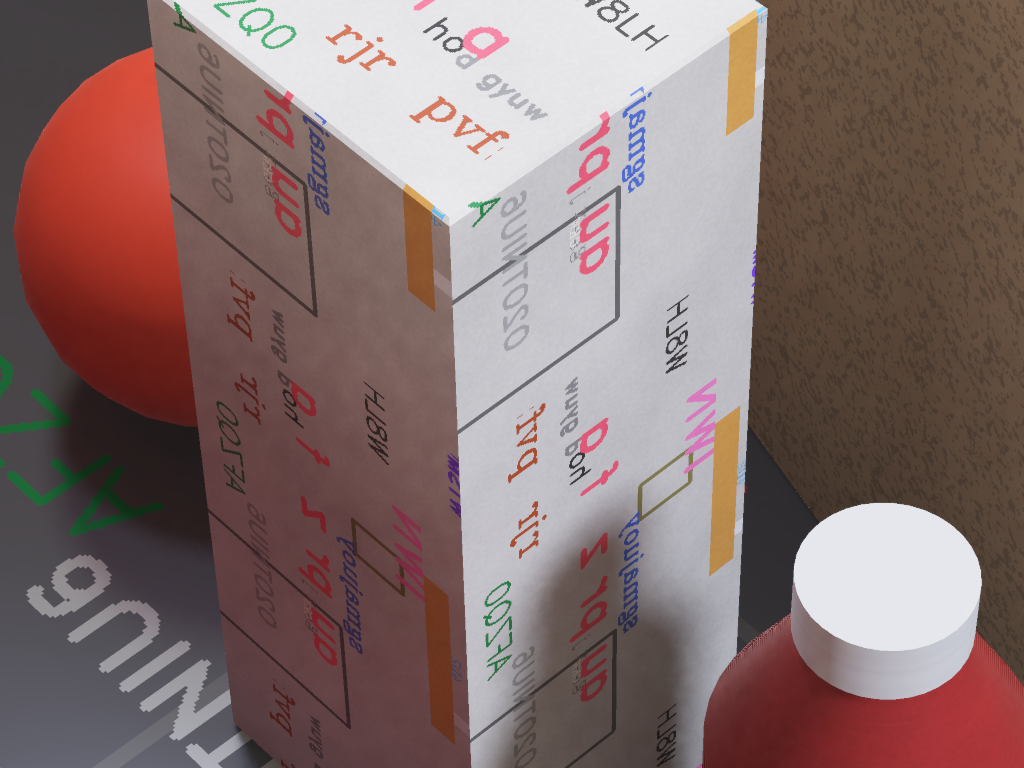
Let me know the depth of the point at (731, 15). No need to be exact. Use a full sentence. The point at (731, 15) appears at a camera distance of 62 cm.
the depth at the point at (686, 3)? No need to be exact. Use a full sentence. The estimated depth of the point at (686, 3) from the camera is 62 cm.
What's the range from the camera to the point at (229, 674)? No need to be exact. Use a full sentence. From the lens, the point at (229, 674) is about 77 cm away.
